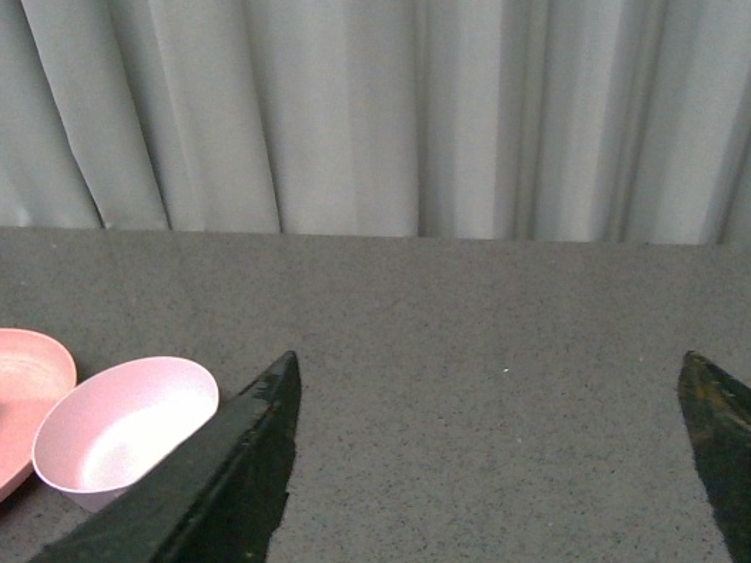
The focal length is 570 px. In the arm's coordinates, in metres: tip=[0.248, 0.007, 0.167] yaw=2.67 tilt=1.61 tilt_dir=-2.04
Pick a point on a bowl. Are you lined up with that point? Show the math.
Bowl: at (128, 415)
Where the gripper would land if lowered straight down: below the picture
Gap right in the picture ~ -0.254 m
Gap up in the picture ~ 0.248 m
Picture right, in the arm's axes = (cos(yaw), sin(yaw)) = (cos(2.67), sin(2.67)) = (-0.891, 0.454)
Picture up, in the arm's axes = (-sin(yaw), cos(yaw)) = (-0.454, -0.891)
Move = gap right * picture right + gap up * picture up = -0.254 * (-0.891, 0.454) + 0.248 * (-0.454, -0.891) = (0.114, -0.336) m
Target = tip + move = (0.248, 0.007) + (0.114, -0.336) = (0.362, -0.329) m
Distance to move = sqrt(0.114**2 + (-0.336)**2) = 0.355 m
Lined up (within 0.02 m)? 0.355 >= 0.02, so no
